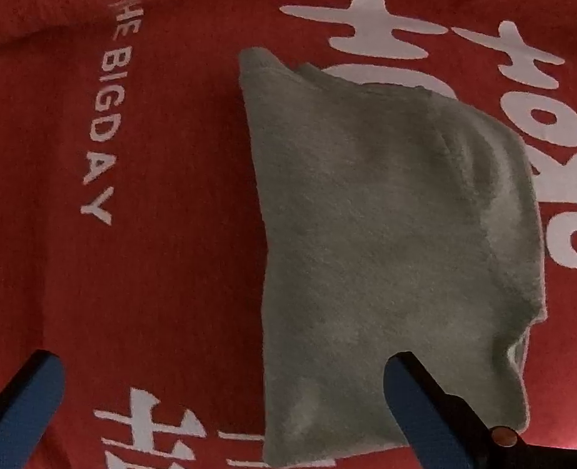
Tell me which of the red blanket at (157, 166) and the grey fleece garment at (395, 247) is more distant from the lens.
The more distant is the red blanket.
Tell me which of point (345, 455) and point (14, 54) is more distant from the lens.
The more distant is point (14, 54).
Tell me which of point (119, 227) and point (349, 270) is more distant from the lens.
The more distant is point (119, 227).
Tell me which of point (203, 41) and point (87, 247) is more distant from the lens.
The more distant is point (203, 41).
In this picture, how far from the camera is point (22, 344)? Roughly is fine.
Maybe 0.27 m.
I'm wondering how far the red blanket at (157, 166) is from point (22, 344). Roughly is fine.
It comes to 0.20 m.
Using depth, how far is the grey fleece garment at (395, 247) from point (119, 227)? Roughly is fine.
0.21 m
Please compute the straight-line distance between point (349, 270) and point (345, 455). Roughly is fine.
Somewhere around 0.13 m.
